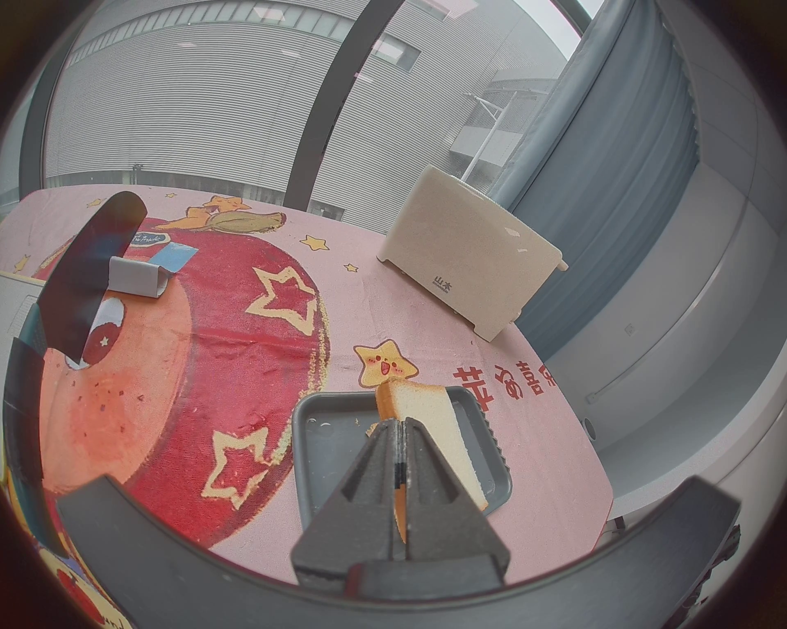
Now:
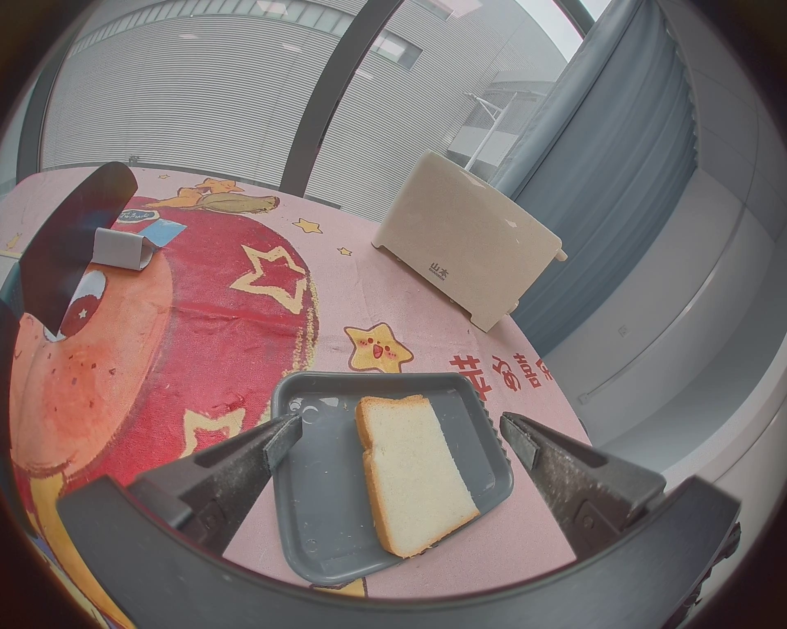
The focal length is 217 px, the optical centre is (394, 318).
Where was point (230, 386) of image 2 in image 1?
[253, 408]
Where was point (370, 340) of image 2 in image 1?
[378, 358]
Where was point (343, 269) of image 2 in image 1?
[350, 287]
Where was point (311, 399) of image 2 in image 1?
[326, 416]
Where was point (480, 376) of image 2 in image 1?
[482, 387]
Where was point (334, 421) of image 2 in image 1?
[348, 436]
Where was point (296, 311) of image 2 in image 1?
[309, 332]
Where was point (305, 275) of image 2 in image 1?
[315, 296]
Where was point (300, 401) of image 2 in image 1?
[316, 418]
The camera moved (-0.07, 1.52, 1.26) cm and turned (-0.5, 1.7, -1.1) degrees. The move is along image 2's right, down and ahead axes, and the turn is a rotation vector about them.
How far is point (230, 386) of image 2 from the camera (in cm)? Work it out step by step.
Same point in image 1: (253, 408)
Lens distortion: too large to triangulate
Depth ≈ 10.0 cm
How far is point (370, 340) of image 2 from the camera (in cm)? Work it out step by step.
Same point in image 1: (378, 358)
Lens distortion: small
Corrected for the turn = (378, 358) rotated by (0.5, -1.7, 1.1) degrees = (371, 356)
Shift in y = 356 − 340 = 16 px
Pixels from centre = 356 − 318 = 38 px
Depth = (focal length × move down − pixels from centre × move ahead) / shift = (217 × 1.52 − 38 × 1.26) / 16 = (329.84 − 47.88) / 16 = 281.96 / 16 = 17.6 cm
